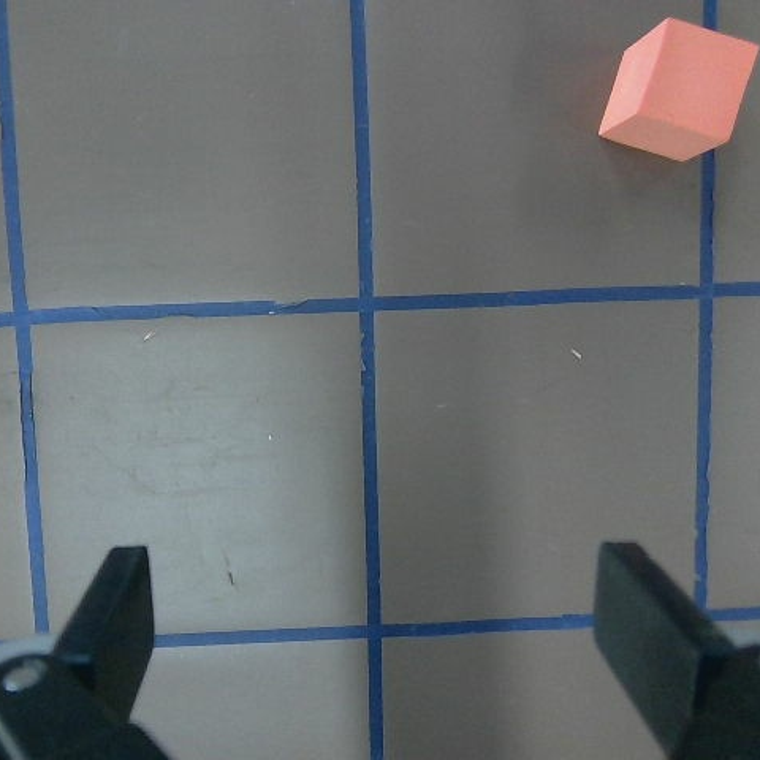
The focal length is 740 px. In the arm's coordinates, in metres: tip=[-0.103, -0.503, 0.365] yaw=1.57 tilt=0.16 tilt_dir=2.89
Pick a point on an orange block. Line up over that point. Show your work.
Orange block: pixel (681, 78)
Where the gripper would land: (328, 404)
Error right in the image ≈ 0.216 m
Error up in the image ≈ 0.204 m
Image right, in the arm's axes = (cos(yaw), sin(yaw)) = (cos(1.57), sin(1.57)) = (0.001, 1.000)
Image up, in the arm's axes = (-sin(yaw), cos(yaw)) = (-1.000, 0.001)
Move = error right × image right + error up × image up = 0.216 × (0.001, 1.000) + 0.204 × (-1.000, 0.001) = (-0.204, 0.216) m
New position = tip + move = (-0.103, -0.503) + (-0.204, 0.216) = (-0.307, -0.287) m
Length of the move = √((-0.204)² + 0.216²) = 0.297 m
Lined up already (within 0.02 m)? 0.297 ≥ 0.02, so no
